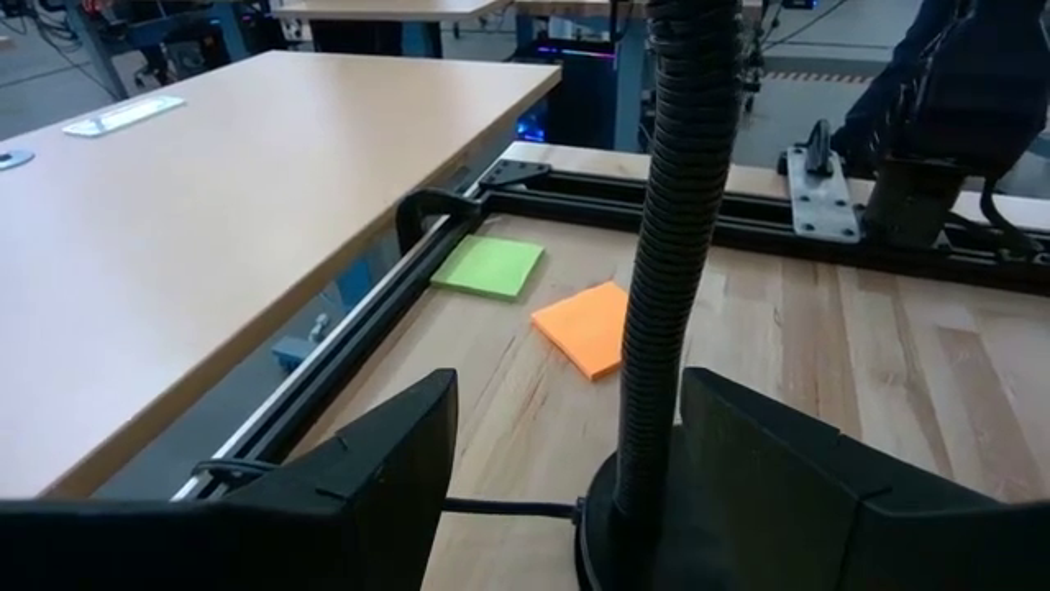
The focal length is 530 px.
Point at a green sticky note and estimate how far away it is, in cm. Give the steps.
Location: (491, 265)
Edge pixels: (447, 258), (531, 274)
Apparent size = √((531 − 447)² + (274 − 258)²) = 86 px
Real size ≈ 7.6 cm
Distance from the camera = focal length × real size / apparent size = 530 × 7.6 / 86 = 46.8 cm
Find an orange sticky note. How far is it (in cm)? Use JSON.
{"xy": [588, 329], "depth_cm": 38.2}
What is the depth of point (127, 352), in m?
0.420
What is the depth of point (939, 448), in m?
0.298
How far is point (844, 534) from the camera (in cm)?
6.1
